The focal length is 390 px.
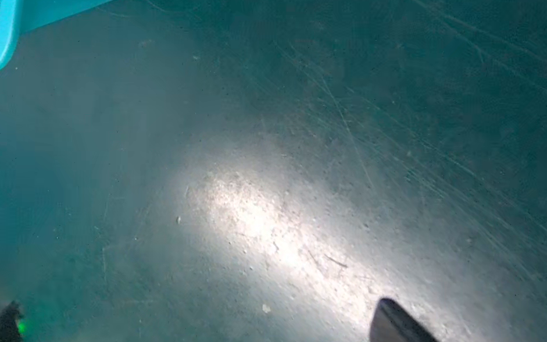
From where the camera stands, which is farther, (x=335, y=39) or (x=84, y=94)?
(x=84, y=94)

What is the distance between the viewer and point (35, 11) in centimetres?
16.4

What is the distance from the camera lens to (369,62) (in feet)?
0.643

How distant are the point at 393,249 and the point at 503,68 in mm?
90

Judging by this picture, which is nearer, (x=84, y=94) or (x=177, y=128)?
(x=177, y=128)

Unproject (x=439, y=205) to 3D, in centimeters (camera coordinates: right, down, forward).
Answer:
(7.1, 1.2, 20.2)

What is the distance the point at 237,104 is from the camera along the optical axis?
9.04 inches

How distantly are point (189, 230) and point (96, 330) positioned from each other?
0.158m

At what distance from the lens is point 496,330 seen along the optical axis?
208 millimetres

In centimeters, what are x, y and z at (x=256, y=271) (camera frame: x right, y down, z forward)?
(-1.3, 5.6, 25.5)

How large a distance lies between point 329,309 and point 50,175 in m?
0.253

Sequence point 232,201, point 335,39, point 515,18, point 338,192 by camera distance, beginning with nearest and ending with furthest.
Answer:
1. point 515,18
2. point 335,39
3. point 338,192
4. point 232,201

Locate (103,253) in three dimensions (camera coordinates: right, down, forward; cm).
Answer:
(-14.2, 6.5, 31.7)

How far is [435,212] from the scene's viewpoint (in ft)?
0.670

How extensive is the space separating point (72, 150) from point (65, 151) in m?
0.011

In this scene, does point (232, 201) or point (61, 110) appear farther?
point (61, 110)

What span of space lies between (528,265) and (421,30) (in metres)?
0.101

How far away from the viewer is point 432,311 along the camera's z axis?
21.7cm

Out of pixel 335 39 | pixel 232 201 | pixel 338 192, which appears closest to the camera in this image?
pixel 335 39

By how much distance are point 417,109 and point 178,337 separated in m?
0.222

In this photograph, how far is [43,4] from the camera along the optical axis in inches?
6.56

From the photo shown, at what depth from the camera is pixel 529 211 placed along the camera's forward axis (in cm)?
19.0

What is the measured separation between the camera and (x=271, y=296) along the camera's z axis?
25.5 centimetres
